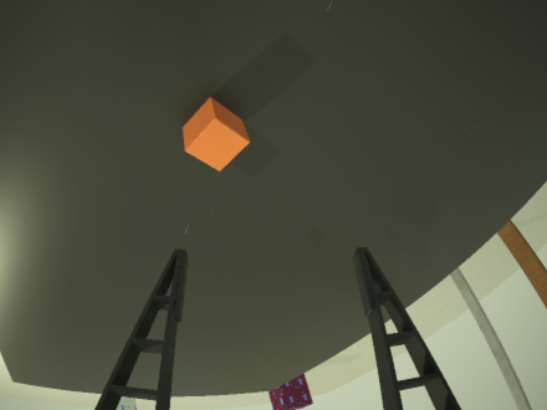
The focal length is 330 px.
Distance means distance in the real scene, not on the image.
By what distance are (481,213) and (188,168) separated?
42.8cm

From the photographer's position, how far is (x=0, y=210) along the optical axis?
0.676 feet

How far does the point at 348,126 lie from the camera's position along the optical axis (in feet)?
0.809

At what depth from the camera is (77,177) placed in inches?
8.30

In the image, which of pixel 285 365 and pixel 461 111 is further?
pixel 285 365

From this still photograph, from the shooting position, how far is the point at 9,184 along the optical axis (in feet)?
0.635

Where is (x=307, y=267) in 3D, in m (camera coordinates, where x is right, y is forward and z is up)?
(0.041, 0.385, -0.075)

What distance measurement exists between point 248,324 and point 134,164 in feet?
1.085

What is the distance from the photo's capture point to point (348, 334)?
0.646 m

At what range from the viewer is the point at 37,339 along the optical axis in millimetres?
373

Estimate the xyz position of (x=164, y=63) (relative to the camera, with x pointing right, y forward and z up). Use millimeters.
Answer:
(-64, 174, 85)

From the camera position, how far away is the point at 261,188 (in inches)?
10.65

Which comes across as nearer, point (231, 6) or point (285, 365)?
point (231, 6)

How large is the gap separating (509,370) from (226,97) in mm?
2003

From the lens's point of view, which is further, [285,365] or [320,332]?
[285,365]

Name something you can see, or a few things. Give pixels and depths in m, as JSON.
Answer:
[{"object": "block", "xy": [214, 134], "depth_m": 0.188}]

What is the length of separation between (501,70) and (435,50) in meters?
0.097

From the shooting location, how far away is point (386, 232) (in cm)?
37.8
